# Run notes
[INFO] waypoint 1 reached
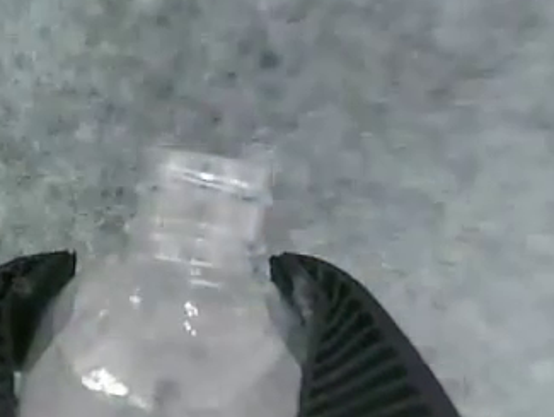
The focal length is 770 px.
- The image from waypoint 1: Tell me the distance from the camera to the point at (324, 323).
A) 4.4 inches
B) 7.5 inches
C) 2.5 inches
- A)
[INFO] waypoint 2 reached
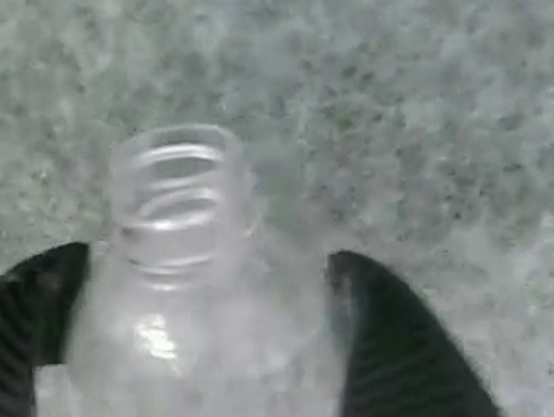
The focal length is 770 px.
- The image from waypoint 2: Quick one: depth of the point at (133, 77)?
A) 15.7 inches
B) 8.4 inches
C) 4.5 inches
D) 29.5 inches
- C)
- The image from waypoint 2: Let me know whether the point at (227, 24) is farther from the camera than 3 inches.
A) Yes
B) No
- A)
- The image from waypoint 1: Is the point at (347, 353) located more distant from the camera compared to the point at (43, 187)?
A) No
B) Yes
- A)
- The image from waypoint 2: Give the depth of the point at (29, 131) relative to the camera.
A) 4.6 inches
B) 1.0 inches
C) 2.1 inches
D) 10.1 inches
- A)
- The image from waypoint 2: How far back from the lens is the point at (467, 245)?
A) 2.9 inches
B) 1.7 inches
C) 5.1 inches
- C)
